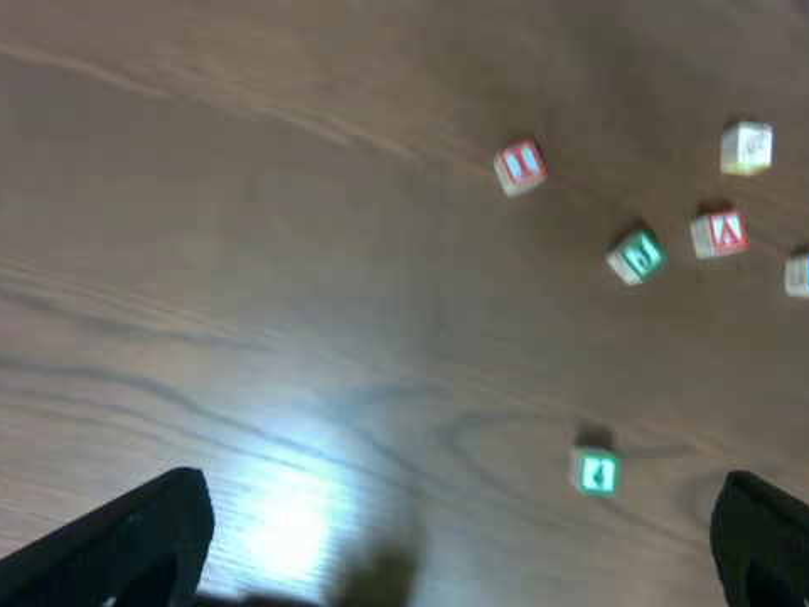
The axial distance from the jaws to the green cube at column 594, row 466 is 259 mm.
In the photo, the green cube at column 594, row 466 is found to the right of the gripper.
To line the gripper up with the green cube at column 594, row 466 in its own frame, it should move 107 mm to the right and 230 mm down.
